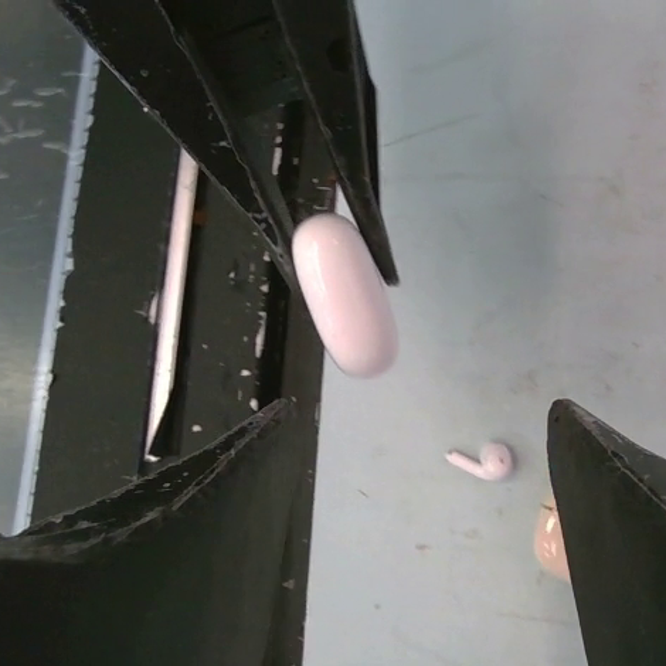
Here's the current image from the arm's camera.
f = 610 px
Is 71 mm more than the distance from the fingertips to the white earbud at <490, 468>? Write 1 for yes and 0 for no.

0

